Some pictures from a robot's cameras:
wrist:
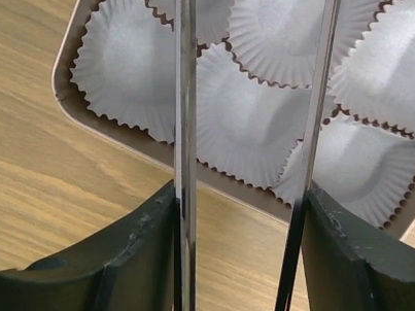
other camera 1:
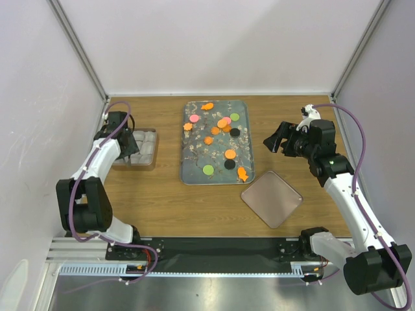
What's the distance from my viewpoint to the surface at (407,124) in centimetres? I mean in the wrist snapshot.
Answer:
approximately 20.4 centimetres
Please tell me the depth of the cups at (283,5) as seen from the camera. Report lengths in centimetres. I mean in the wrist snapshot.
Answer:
approximately 18.8 centimetres
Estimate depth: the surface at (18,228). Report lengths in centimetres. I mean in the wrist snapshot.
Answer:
approximately 28.6 centimetres
